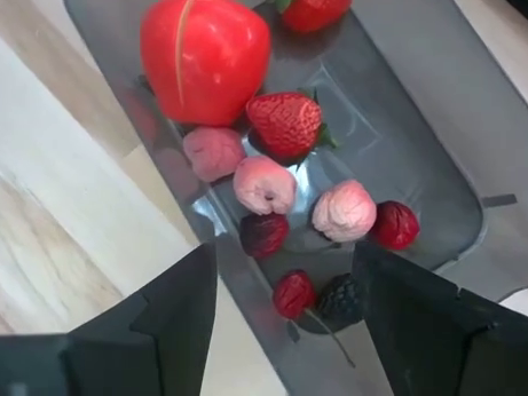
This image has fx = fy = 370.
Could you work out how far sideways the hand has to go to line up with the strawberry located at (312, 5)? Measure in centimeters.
1.9 cm to the right

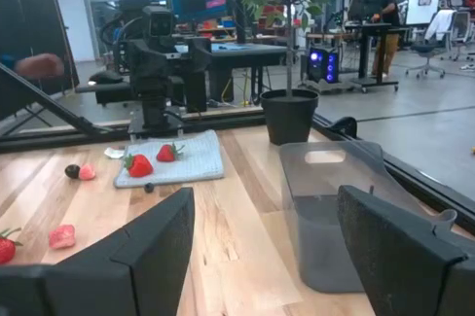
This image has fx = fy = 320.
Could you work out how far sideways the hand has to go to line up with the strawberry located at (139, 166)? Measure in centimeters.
16.8 cm to the left

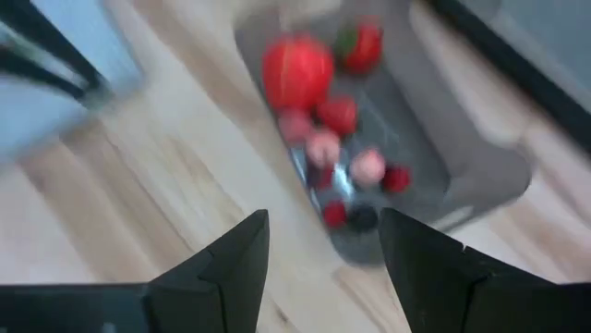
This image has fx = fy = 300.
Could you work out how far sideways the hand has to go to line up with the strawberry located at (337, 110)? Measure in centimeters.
2.3 cm to the right

